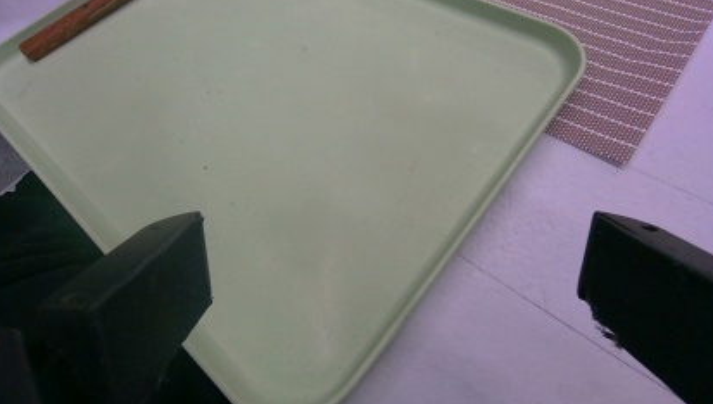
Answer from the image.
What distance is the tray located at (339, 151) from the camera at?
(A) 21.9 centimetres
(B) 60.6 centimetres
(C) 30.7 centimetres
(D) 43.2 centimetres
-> A
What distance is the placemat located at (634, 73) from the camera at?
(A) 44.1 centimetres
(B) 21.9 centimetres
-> B
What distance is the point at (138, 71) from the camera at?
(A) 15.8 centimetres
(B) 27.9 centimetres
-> B
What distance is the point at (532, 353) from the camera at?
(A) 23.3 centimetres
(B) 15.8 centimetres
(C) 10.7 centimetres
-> B
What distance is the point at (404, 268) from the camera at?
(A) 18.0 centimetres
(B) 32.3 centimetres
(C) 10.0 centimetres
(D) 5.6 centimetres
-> A
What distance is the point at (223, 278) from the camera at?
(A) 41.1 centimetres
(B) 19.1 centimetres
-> B
